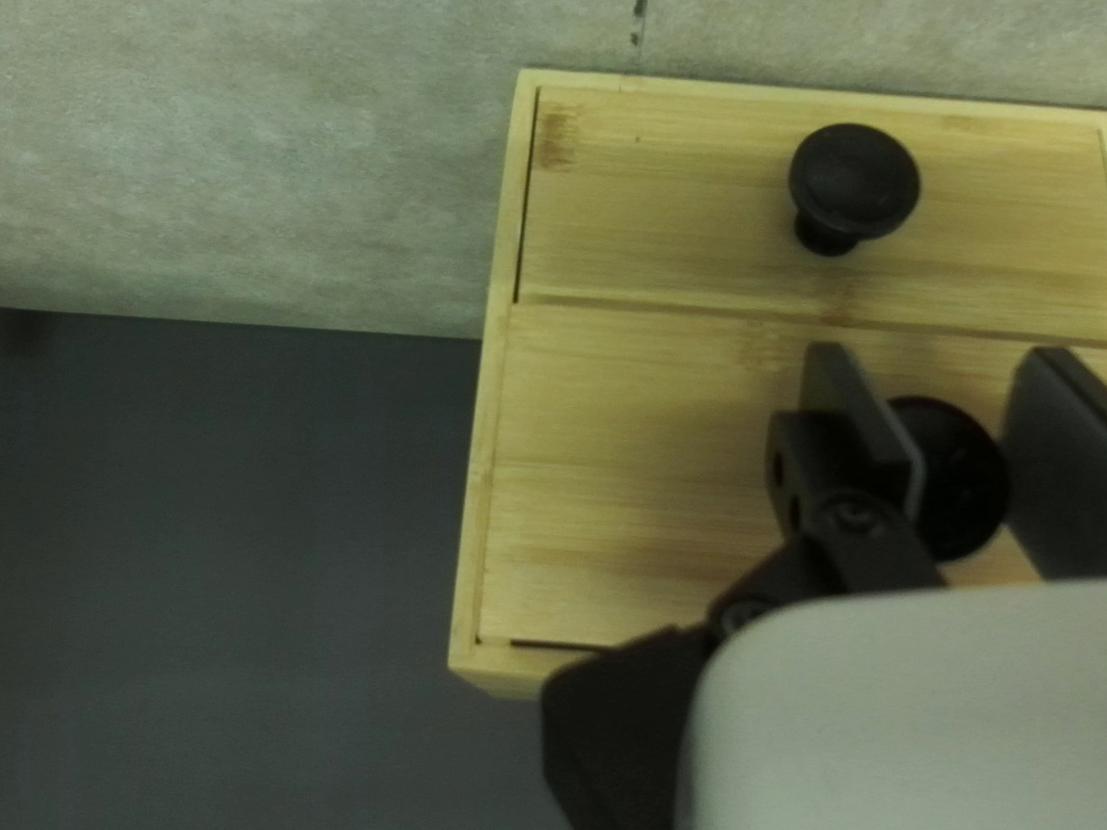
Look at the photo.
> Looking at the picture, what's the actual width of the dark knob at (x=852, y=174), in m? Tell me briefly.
About 0.029 metres across.
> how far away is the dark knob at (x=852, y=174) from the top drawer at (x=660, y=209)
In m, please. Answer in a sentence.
It comes to 0.048 metres.
